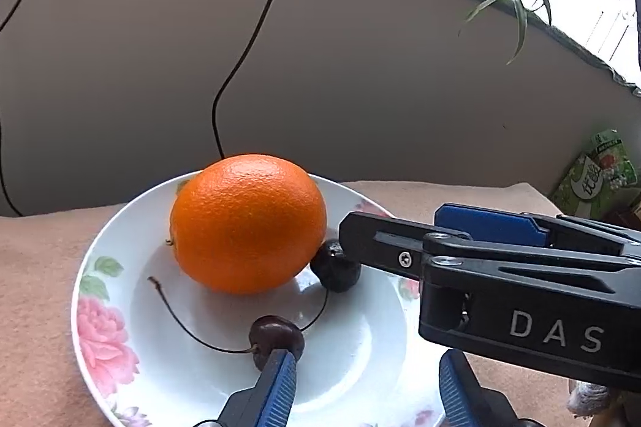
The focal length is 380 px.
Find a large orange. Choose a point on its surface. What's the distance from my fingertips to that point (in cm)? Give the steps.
Where the fingertips would meet: at (367, 359), depth ≈ 13.1 cm
Large orange: at (250, 220), depth ≈ 14.6 cm
Ahead = object depth - fingertip depth = 14.6 - 13.1 = 1.5 cm
Right of the fingertips ≈ -4.7 cm
Down from the fingertips ≈ -5.1 cm
Total distance = √(ahead² + right² + down²) = √(1.5² + (-4.7)² + (-5.1)²) = 7.1 cm
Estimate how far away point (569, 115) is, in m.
0.565
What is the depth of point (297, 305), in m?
0.189
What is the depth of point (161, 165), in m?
0.323
